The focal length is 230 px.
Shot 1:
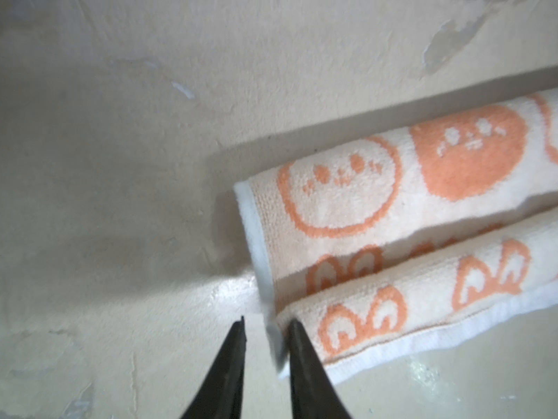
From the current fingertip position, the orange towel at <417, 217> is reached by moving 2.6 inches right, 1.5 inches up and 1.0 inches forward.
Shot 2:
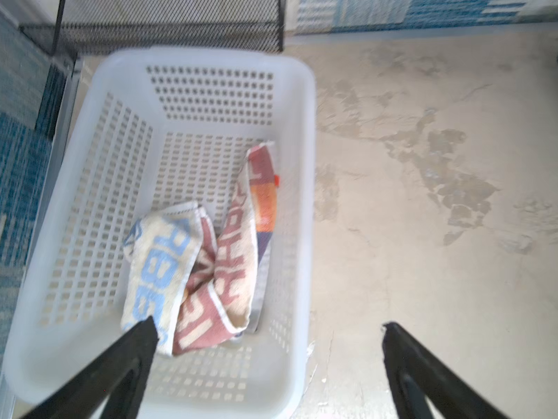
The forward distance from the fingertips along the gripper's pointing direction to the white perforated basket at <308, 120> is 8.1 inches.
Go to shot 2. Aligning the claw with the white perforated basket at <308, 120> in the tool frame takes 1.9 inches right and 1.9 inches up.
